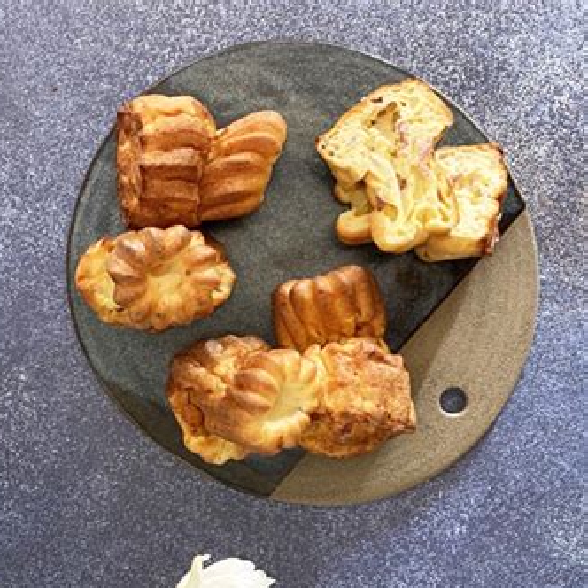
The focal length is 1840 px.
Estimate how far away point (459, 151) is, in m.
0.945
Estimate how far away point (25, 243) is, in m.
1.056
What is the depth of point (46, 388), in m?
1.058
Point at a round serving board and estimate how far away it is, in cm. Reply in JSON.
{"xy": [298, 245], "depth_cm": 95.9}
